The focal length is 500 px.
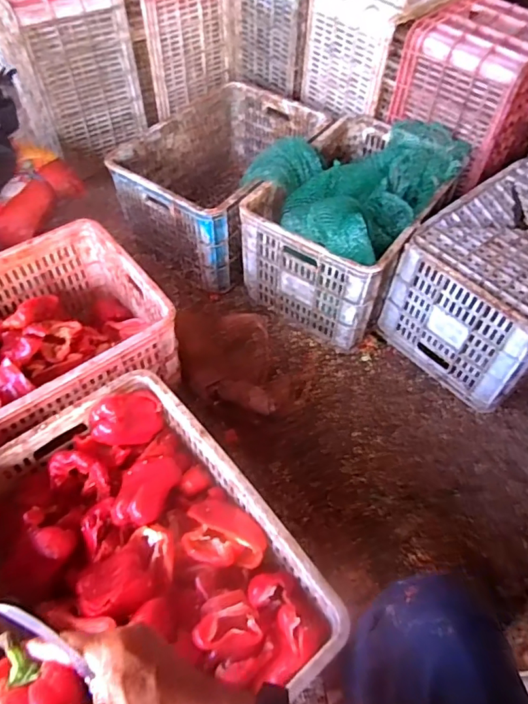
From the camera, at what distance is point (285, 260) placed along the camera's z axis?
1092 millimetres

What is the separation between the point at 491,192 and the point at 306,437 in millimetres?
713

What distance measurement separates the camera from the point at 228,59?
5.137 ft

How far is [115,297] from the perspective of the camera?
1162 mm

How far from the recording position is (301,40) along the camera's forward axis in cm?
138.5

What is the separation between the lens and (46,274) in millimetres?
1043

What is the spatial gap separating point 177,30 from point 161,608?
1.473 metres

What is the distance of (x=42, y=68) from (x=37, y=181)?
0.327 metres

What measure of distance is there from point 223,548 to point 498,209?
3.114 feet

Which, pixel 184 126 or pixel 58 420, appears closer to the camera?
pixel 58 420

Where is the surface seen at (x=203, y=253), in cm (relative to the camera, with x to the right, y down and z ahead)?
(-14.6, -23.8, 120.0)

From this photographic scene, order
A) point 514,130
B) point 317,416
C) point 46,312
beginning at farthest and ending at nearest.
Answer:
1. point 514,130
2. point 317,416
3. point 46,312

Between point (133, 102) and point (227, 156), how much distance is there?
316 mm

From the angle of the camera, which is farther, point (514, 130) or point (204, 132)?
point (204, 132)

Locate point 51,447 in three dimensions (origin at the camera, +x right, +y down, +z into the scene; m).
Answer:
(-0.346, 0.156, 0.807)

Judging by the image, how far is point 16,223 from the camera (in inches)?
44.90

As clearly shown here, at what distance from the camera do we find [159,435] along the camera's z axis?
2.763 ft

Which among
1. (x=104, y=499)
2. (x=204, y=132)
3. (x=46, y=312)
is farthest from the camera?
(x=204, y=132)

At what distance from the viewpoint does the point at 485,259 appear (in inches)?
39.61

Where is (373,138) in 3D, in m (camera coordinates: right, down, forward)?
(0.291, -0.566, 1.315)

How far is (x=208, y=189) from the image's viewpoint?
153.2 centimetres

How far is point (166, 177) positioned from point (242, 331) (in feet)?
1.711

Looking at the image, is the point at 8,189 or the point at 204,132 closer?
the point at 8,189
